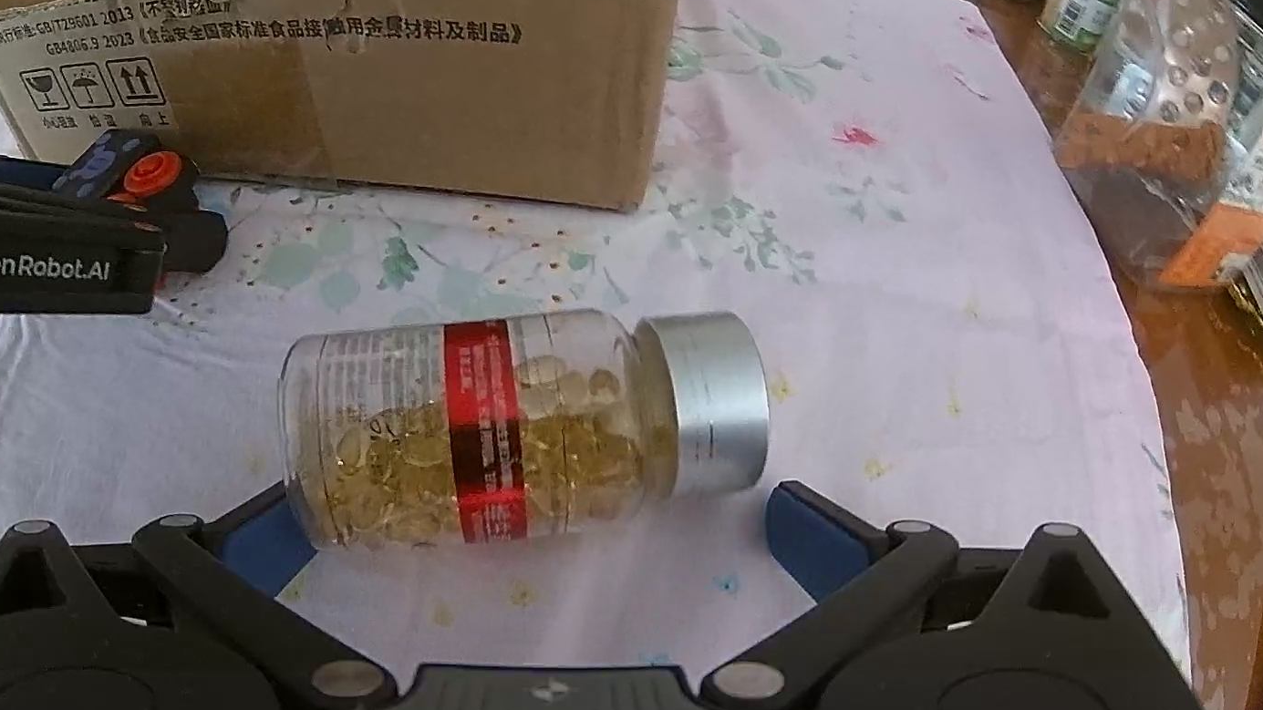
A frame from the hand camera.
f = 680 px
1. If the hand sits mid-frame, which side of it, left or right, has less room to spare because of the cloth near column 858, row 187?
Right.
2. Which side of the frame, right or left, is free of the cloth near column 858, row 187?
Left.
